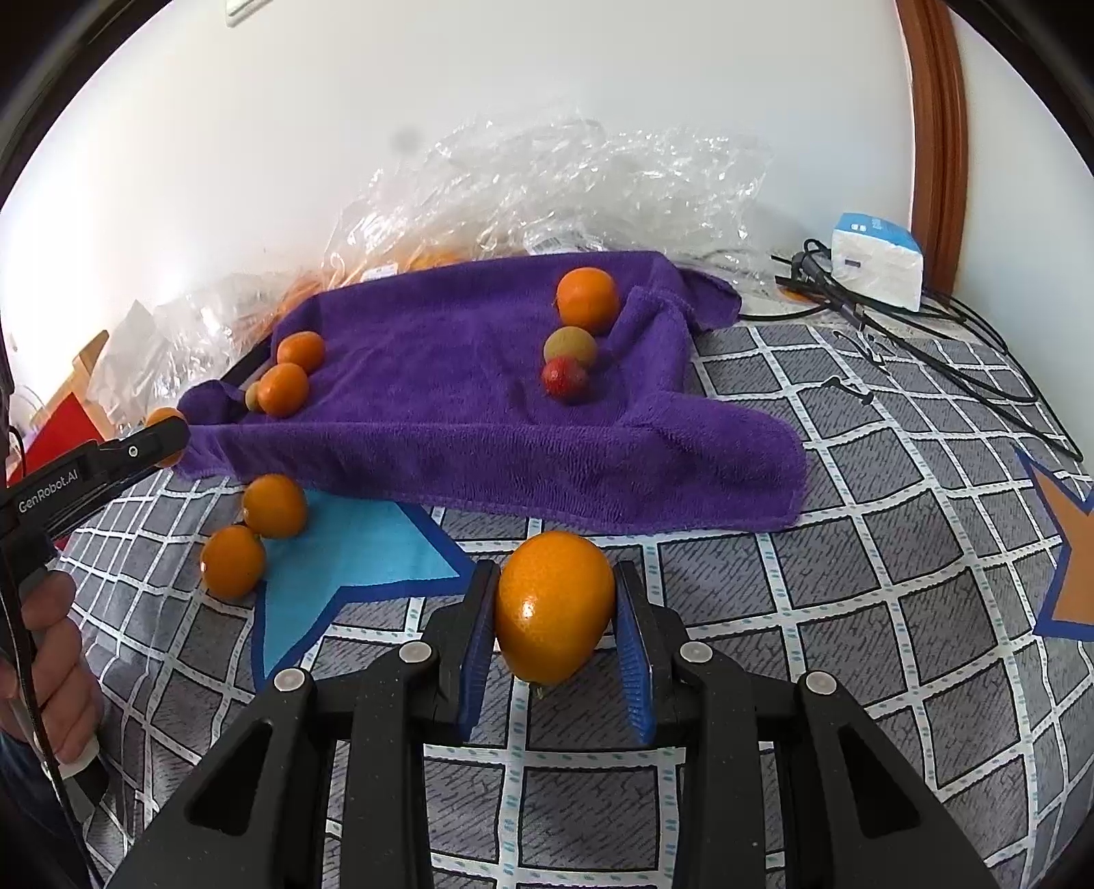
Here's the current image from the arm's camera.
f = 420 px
Which of the orange near (556, 587) or the red fruit near (564, 377) could a straight wire from the camera reach only using the longer length?
the red fruit
Calling sorted(objects, key=lambda o: o.y) on pixel coordinates with y pointing down, which is last, the yellow-green fruit near (575, 344) or the orange near (556, 587)?
the orange
Discarding the one that sits lower in the picture, which of the orange near (556, 587) or the yellow-green fruit near (575, 344) is kept?
the yellow-green fruit
